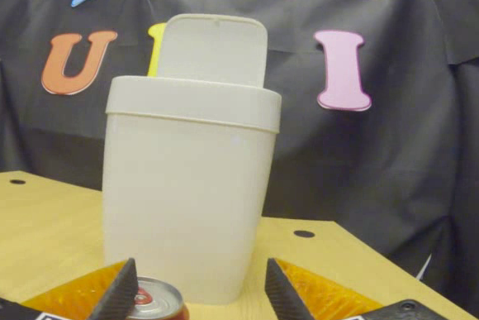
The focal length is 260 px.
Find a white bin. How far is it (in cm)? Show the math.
Position in the image: (191, 133)
Edges: (105, 152), (270, 163)
Size in pixels = √((270 - 105)² + (163 - 152)²) = 165 px
True size ≈ 18.1 cm
Depth = focal length × true size / size in pixels = 260 × 18.1 / 165 = 28.5 cm
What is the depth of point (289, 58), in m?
0.757
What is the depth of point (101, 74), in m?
0.857
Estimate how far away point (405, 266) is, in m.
0.636
